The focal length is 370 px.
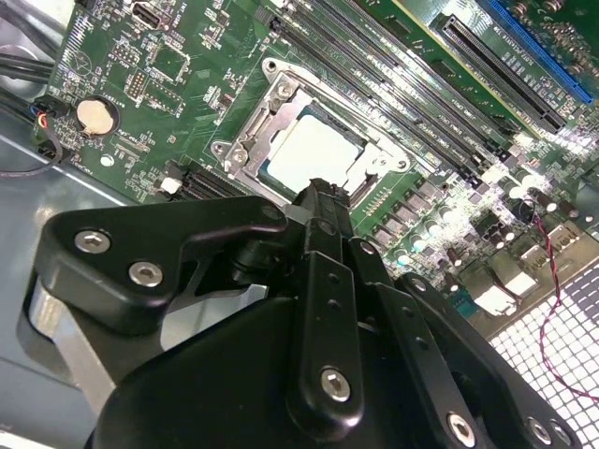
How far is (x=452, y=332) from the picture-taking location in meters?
0.101

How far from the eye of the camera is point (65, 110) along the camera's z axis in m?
0.208

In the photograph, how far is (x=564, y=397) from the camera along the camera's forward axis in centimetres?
19.1

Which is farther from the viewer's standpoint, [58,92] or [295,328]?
[58,92]

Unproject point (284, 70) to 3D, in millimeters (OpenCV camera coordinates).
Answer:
(-7, -80, 195)

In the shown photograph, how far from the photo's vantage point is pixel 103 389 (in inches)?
2.43

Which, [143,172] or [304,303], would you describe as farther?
[143,172]

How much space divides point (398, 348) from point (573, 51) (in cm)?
19.3

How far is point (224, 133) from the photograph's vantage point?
21.5 centimetres

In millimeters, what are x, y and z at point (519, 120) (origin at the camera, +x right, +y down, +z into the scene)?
(106, -49, 175)

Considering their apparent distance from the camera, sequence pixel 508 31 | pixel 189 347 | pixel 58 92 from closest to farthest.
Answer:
pixel 189 347 < pixel 508 31 < pixel 58 92

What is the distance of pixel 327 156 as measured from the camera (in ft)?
0.698

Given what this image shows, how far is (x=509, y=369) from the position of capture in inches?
3.67

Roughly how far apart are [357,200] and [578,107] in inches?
5.20

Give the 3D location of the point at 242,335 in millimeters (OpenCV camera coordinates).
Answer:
(-11, 22, 72)

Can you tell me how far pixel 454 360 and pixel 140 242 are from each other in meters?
0.084

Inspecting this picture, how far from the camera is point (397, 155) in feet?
0.717

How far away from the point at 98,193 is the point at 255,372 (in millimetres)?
203

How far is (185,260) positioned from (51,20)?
19.9cm

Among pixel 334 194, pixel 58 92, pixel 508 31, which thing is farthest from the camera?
pixel 58 92

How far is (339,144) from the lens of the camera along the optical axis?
0.687 ft

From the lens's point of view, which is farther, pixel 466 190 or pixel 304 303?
pixel 466 190

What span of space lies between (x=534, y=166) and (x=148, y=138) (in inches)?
9.08
